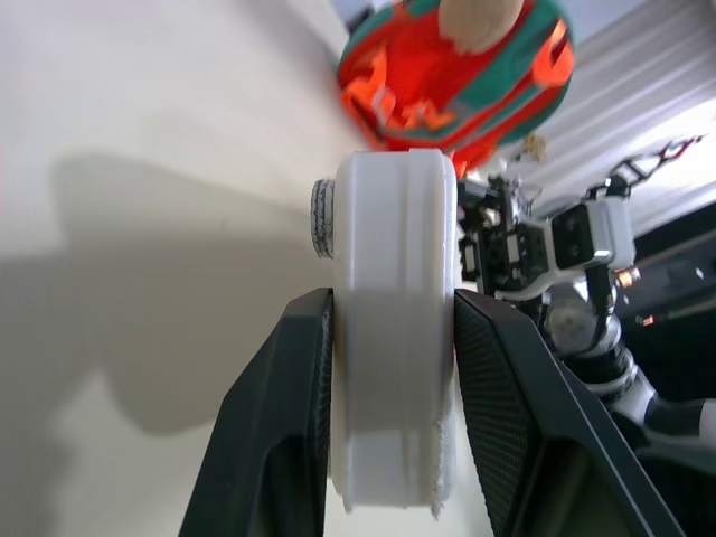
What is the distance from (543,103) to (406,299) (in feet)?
1.339

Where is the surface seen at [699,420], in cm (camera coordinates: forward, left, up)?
(39.3, -30.9, -13.6)

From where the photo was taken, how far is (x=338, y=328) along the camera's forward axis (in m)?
0.093

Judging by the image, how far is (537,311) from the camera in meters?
0.356

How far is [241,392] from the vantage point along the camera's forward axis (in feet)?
0.221

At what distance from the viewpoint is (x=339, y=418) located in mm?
96

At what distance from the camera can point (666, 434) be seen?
40.7 centimetres

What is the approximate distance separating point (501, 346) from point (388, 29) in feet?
1.301

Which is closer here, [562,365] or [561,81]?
[562,365]

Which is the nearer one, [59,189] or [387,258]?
[387,258]

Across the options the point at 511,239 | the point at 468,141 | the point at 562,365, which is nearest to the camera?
the point at 562,365

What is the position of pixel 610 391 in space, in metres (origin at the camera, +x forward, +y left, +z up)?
(0.417, -0.241, -0.116)

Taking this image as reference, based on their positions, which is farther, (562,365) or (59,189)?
(59,189)

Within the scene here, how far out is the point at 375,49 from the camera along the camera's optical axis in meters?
0.403

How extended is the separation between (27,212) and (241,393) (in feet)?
0.314

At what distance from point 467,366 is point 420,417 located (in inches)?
0.60

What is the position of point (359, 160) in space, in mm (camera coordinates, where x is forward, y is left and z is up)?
(96, -1, 24)

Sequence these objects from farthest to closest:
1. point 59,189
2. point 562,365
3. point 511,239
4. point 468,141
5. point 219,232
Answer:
1. point 468,141
2. point 511,239
3. point 219,232
4. point 59,189
5. point 562,365

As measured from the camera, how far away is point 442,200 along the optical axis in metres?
0.093

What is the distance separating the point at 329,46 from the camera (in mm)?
401

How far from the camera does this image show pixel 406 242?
92 mm

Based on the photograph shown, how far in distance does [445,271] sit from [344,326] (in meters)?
0.024

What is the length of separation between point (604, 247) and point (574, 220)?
0.026m
